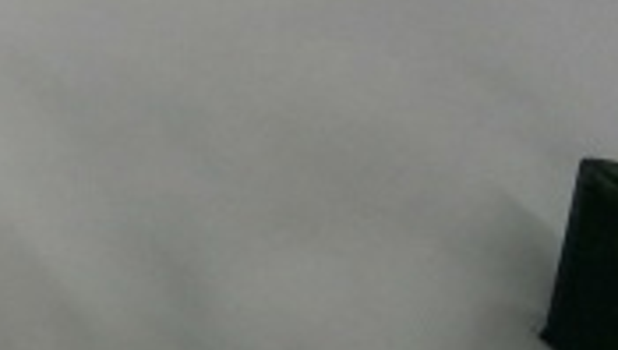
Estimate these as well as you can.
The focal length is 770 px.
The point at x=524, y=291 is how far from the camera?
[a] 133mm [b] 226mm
a
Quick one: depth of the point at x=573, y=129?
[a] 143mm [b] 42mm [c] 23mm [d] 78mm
a
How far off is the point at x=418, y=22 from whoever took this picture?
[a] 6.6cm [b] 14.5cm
b
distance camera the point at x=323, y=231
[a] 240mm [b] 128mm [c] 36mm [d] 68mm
b
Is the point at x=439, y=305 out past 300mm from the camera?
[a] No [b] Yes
a
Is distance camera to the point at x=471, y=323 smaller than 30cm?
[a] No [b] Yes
b
